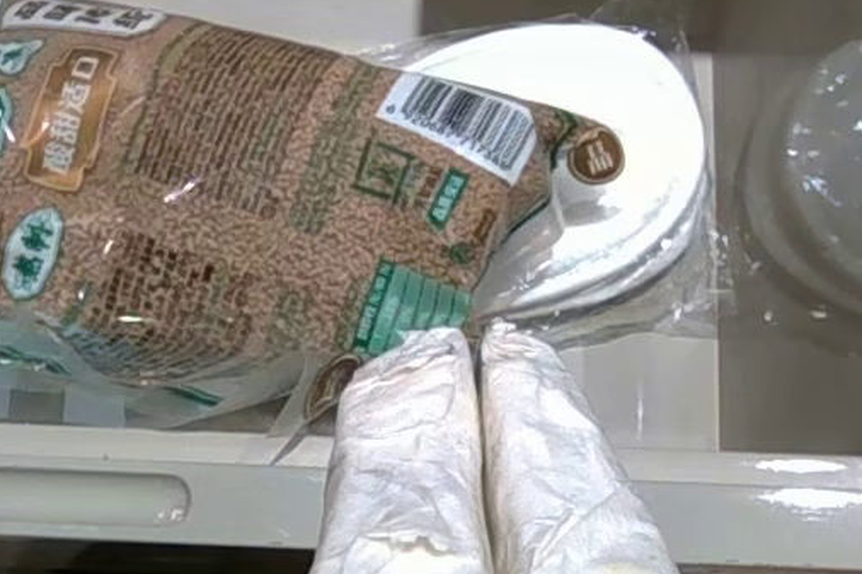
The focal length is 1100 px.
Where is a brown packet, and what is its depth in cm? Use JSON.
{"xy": [215, 198], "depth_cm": 37.4}
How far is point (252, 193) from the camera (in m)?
0.369
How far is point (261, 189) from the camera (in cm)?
36.8
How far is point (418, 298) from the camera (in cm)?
35.1
